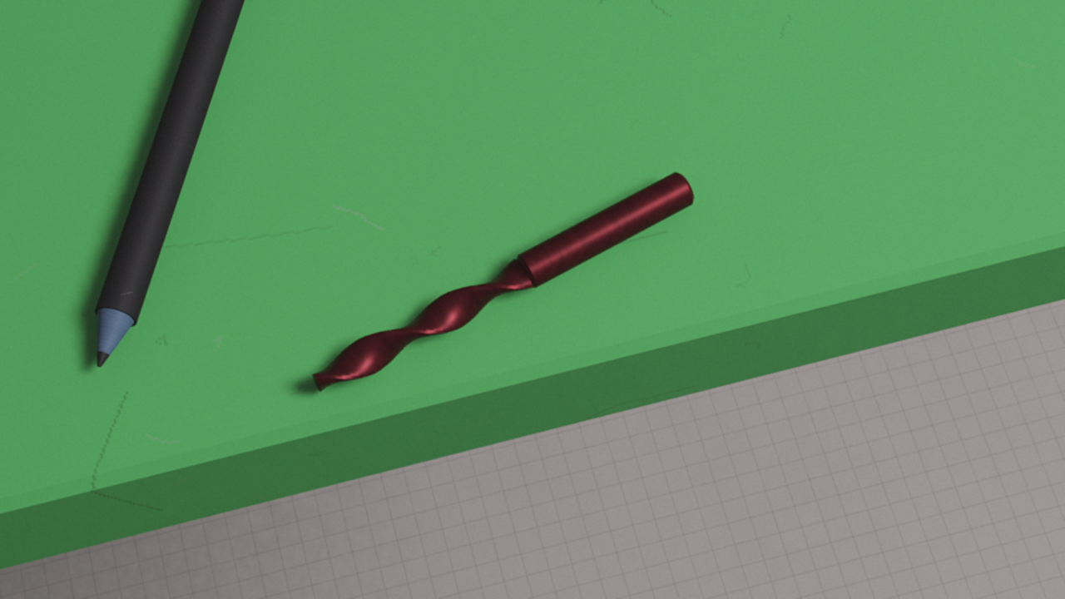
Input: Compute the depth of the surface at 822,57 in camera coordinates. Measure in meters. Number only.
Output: 0.42
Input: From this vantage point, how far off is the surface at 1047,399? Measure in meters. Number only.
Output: 1.24
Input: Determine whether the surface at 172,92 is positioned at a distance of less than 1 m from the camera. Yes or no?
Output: Yes.
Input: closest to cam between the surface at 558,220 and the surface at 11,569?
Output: surface at 558,220
